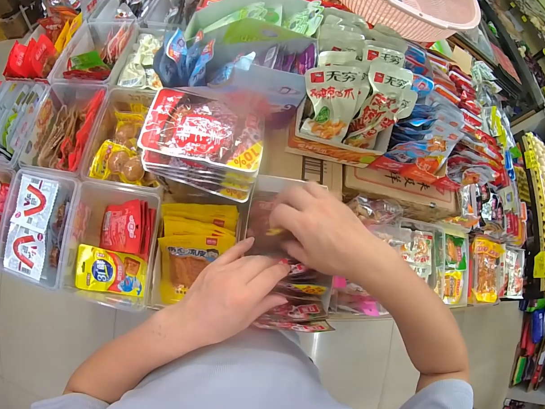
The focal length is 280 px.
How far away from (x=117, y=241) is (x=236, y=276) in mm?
286

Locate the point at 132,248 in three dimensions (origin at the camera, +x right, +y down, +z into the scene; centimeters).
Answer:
(-23.2, 7.5, 41.6)

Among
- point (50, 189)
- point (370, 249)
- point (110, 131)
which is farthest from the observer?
point (110, 131)

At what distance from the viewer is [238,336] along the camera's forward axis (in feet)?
1.058

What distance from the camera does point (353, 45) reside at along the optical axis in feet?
1.026

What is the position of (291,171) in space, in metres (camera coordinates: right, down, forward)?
(0.029, -0.050, 0.420)

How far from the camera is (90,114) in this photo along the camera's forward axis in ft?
1.269

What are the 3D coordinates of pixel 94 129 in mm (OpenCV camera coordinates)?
(-319, -135, 410)

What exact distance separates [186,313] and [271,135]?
0.281 m

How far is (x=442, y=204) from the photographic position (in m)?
0.476

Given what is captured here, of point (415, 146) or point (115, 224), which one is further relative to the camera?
point (115, 224)

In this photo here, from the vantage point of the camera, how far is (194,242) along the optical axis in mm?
437

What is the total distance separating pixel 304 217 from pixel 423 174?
281 millimetres

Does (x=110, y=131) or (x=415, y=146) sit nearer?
(x=415, y=146)

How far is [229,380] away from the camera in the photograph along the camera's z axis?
0.246m

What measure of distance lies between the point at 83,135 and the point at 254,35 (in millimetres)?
328

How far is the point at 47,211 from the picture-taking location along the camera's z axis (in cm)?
35.8

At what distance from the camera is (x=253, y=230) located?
1.411ft

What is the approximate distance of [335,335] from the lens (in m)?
1.562

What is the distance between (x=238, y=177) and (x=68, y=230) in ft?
0.969

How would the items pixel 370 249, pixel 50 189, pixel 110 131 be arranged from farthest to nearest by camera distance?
pixel 110 131, pixel 50 189, pixel 370 249

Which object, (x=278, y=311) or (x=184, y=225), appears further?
(x=184, y=225)

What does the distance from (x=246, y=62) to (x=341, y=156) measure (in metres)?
0.204
